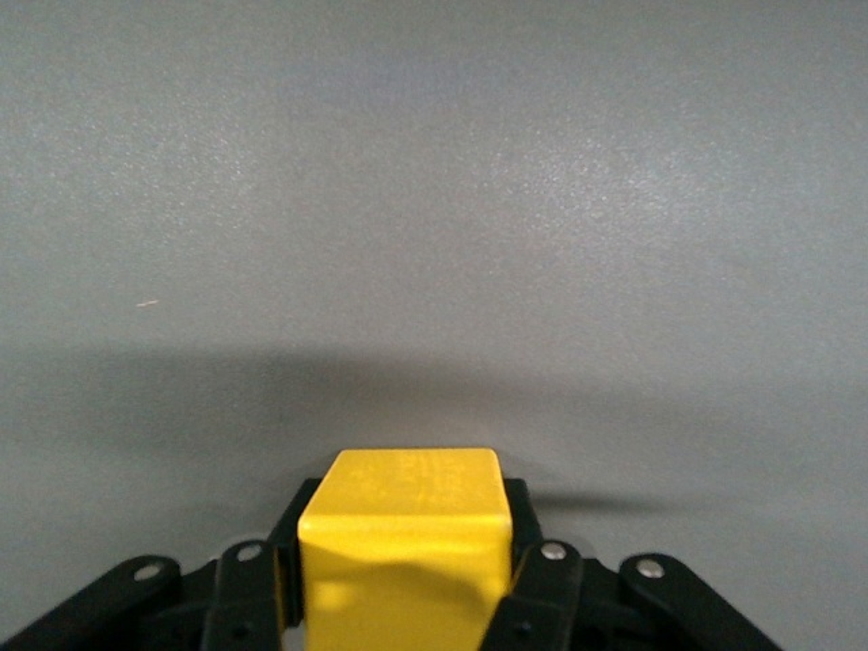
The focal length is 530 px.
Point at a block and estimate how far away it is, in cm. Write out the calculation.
Position in the image: (406, 536)
Edge pixels: (300, 549), (511, 549)
Size in the image = 511 - 300 = 211 px
Physical size ≈ 4.8 cm
Depth = focal length · physical size / size in the image = 530 · 4.8 / 211 = 12.1 cm
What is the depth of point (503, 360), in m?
0.163
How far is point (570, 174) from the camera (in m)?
0.158
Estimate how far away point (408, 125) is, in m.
0.157
